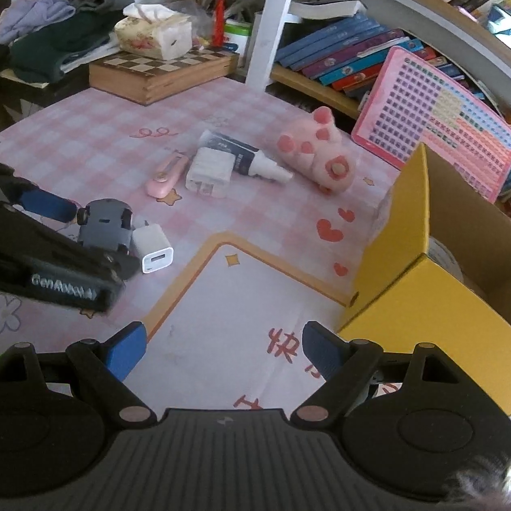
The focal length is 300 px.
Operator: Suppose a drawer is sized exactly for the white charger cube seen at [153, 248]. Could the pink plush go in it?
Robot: no
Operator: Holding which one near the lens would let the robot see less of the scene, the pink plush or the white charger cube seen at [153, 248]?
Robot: the pink plush
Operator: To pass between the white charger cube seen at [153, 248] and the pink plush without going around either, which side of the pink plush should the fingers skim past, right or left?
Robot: left
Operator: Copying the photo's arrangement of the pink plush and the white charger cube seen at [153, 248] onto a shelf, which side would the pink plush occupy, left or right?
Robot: right
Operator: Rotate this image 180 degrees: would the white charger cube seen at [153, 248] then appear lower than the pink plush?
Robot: no
